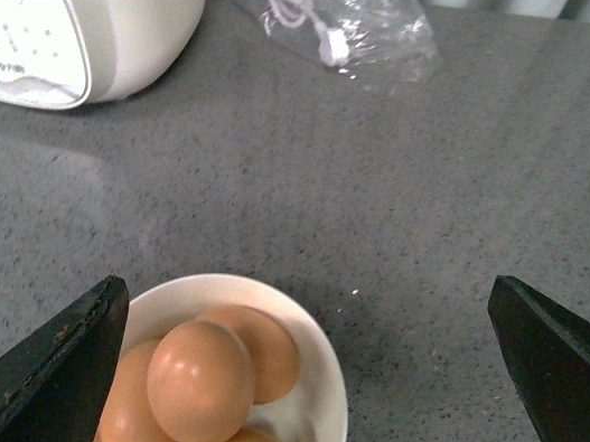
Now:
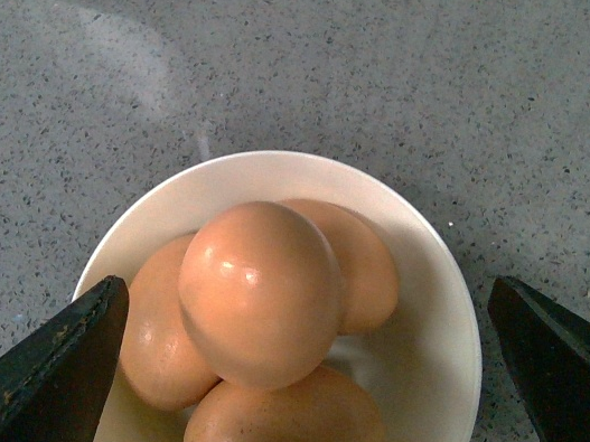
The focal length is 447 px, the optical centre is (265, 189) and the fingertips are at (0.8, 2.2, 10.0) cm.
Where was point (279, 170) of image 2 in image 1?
[211, 287]
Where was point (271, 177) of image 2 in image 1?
[205, 292]
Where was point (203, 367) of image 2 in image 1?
[163, 439]
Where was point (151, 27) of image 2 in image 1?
[102, 165]
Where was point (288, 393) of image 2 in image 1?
out of view
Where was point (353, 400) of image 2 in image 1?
out of view
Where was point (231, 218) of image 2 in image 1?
[179, 337]
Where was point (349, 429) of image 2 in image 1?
out of view
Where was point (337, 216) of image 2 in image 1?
[254, 319]
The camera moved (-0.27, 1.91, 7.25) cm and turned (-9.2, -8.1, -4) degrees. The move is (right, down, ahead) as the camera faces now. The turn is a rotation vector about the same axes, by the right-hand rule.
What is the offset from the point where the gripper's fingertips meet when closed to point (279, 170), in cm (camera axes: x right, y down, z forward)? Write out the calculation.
In image 1: (211, 287)
Lens distortion: small
Corrected for the turn = (211, 287) rotated by (9.2, 8.1, 4) degrees = (271, 212)
Parallax in y = 212 - 170 = 42 px
Pixels from centre = 212 - 189 = 23 px
Depth = (focal length * move down - pixels from centre * move ahead) / parallax = (447 * 1.91 - 23 * 7.25) / 42 = (853.77 - 166.75) / 42 = 687.02 / 42 = 16.4 cm
Right of the camera = (x - centre x) * depth / focal length = (279 - 265) * 16.4 / 447 = 0.5 cm
Down from the camera = (y - centre y) * depth / focal length = (170 - 189) * 16.4 / 447 = -0.7 cm
Offset = (right, down, depth) - fingertips = (0.5, -0.7, 16.4) - (0.8, 2.2, 10.0) = (-0.3, -2.9, 6.4) cm
Is that point where the fingertips would close? no
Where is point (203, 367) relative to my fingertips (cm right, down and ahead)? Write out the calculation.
In image 1: (163, 439)
Lens distortion: small, but the shift is too small to rely on once the turn is undone
Depth ~ 13.3 cm
Right of the camera = (x - centre x) * depth / focal length = (203 - 265) * 13.3 / 447 = -1.8 cm
Down from the camera = (y - centre y) * depth / focal length = (367 - 189) * 13.3 / 447 = 5.3 cm
Offset = (right, down, depth) - fingertips = (-1.8, 5.3, 13.3) - (0.8, 2.2, 10.0) = (-2.6, 3.1, 3.3) cm
Is that point where the fingertips would close? no
